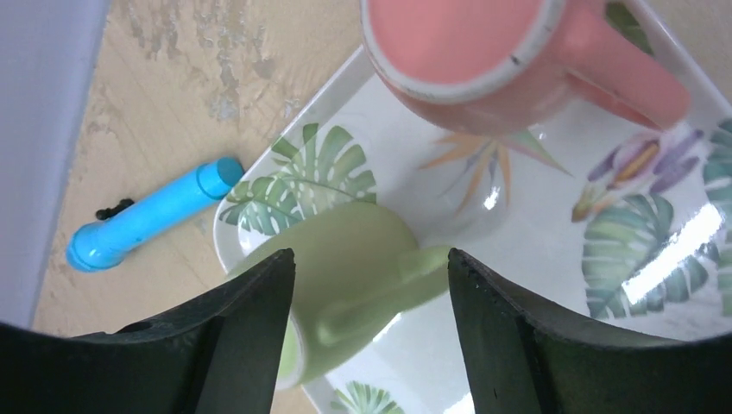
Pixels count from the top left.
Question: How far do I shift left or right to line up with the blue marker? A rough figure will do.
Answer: Approximately 24 cm left.

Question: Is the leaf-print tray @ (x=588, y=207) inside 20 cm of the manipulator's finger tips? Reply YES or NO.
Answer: YES

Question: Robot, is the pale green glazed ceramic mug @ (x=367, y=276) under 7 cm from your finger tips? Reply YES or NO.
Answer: YES

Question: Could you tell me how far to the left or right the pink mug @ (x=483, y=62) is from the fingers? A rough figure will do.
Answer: Roughly 3 cm right.

